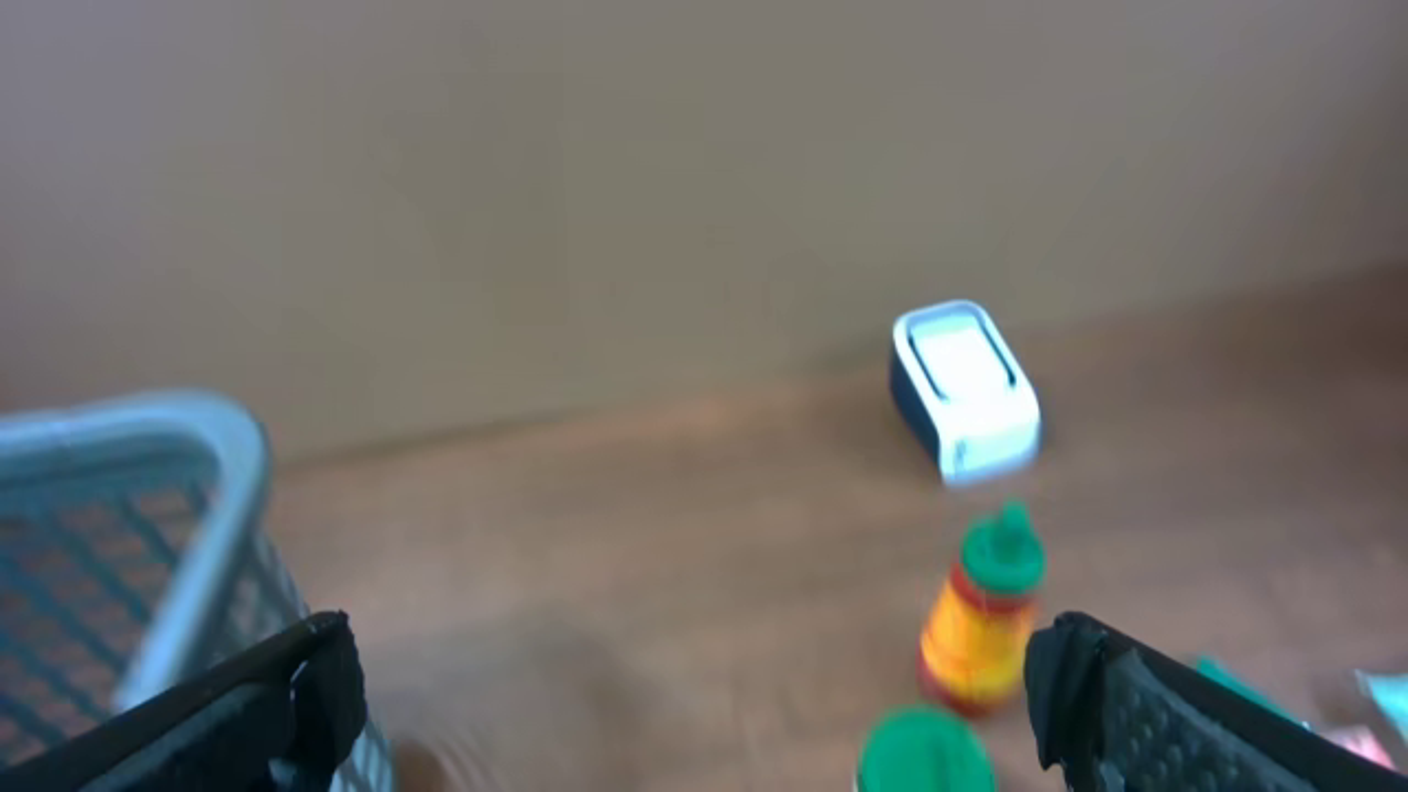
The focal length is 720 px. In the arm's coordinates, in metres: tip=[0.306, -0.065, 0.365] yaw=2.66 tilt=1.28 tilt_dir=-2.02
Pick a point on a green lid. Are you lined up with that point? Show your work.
Green lid: pixel (920, 757)
Spot straight below the gripper: below the image
Gap right in the image ≈ 0.083 m
Gap up in the image ≈ 0.094 m
Image right, in the arm's axes = (cos(yaw), sin(yaw)) = (cos(2.66), sin(2.66)) = (-0.886, 0.463)
Image up, in the arm's axes = (-sin(yaw), cos(yaw)) = (-0.463, -0.886)
Move = gap right * image right + gap up * image up = 0.083 * (-0.886, 0.463) + 0.094 * (-0.463, -0.886) = (-0.117, -0.045) m
Target = tip + move = (0.306, -0.065) + (-0.117, -0.045) = (0.189, -0.110) m
Distance to move = sqrt((-0.117)^2 + (-0.045)^2) = 0.125 m
Lined up (within 0.02 m)? 0.125 >= 0.02, so no
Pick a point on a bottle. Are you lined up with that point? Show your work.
Bottle: pixel (980, 625)
Spot straight below the gripper: below the image
Gap right in the image ≈ 0.123 m
Gap up in the image ≈ 0.150 m
Image right, in the arm's axes = (cos(yaw), sin(yaw)) = (cos(2.66), sin(2.66)) = (-0.886, 0.463)
Image up, in the arm's axes = (-sin(yaw), cos(yaw)) = (-0.463, -0.886)
Move = gap right * image right + gap up * image up = 0.123 * (-0.886, 0.463) + 0.150 * (-0.463, -0.886) = (-0.178, -0.076) m
Target = tip + move = (0.306, -0.065) + (-0.178, -0.076) = (0.128, -0.141) m
Distance to move = sqrt((-0.178)^2 + (-0.076)^2) = 0.194 m
Lined up (within 0.02 m)? 0.194 >= 0.02, so no
